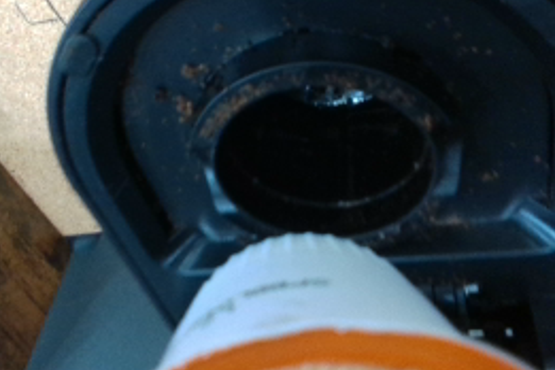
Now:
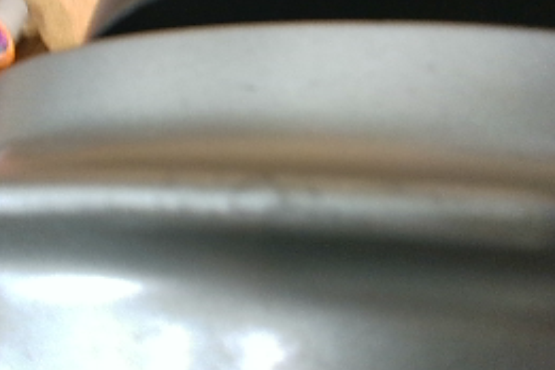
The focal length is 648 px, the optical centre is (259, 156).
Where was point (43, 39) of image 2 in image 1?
out of view
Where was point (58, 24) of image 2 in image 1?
out of view
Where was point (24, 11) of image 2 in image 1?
out of view
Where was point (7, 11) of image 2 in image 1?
out of view
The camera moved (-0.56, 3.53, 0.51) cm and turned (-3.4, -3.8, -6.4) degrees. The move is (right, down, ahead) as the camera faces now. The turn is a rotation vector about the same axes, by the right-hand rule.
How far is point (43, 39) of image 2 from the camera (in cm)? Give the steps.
Match in image 1: out of view, so can't triangulate
Depth ≈ 57.4 cm
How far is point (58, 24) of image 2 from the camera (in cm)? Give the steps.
Match in image 1: out of view, so can't triangulate
Depth ≈ 55.7 cm
